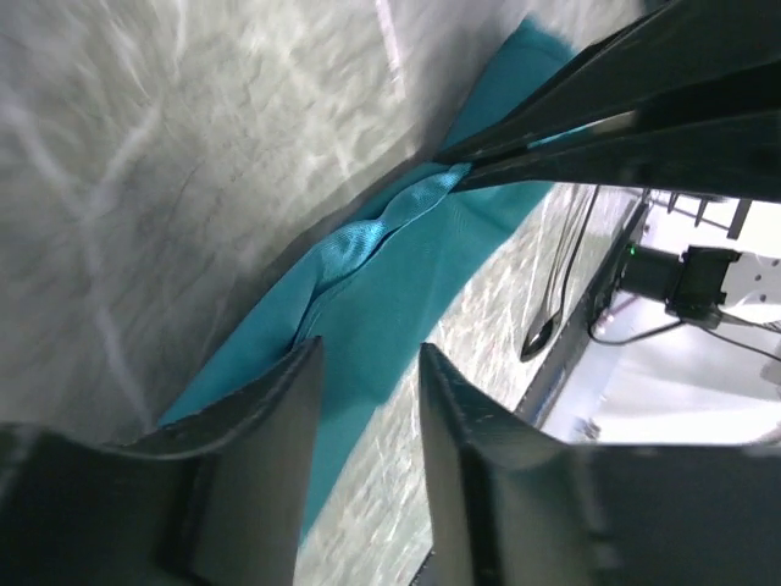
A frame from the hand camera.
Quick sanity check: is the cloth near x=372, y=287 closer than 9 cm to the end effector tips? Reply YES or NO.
YES
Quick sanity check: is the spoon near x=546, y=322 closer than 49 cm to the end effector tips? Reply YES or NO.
YES
